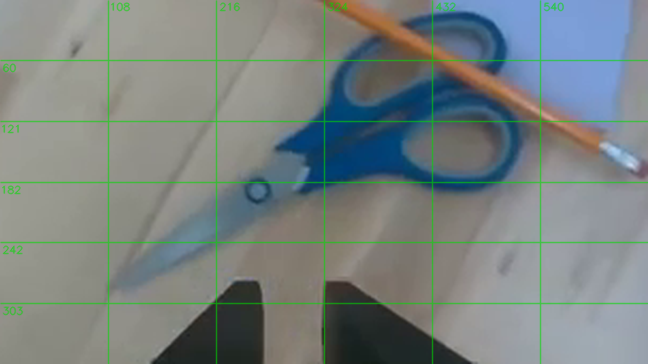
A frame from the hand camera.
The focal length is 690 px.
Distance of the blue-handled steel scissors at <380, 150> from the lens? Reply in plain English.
About 29.1 cm.
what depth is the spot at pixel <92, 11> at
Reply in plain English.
32.3 cm, roughly.
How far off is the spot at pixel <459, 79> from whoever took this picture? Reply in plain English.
Approximately 28.8 cm.
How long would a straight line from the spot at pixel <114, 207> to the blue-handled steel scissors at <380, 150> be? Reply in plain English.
Best guess: 12.2 cm.
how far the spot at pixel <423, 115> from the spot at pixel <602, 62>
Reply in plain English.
The distance is about 7.7 cm.
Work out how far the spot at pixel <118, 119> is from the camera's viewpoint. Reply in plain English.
It's roughly 31.3 cm from the lens.
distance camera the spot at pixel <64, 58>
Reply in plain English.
32.0 cm from the camera.
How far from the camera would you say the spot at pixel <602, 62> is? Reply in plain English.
Depth: 30.1 cm.
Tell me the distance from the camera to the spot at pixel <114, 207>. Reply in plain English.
The camera is 30.6 cm from the spot at pixel <114, 207>.
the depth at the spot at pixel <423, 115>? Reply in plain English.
29.0 cm or so.
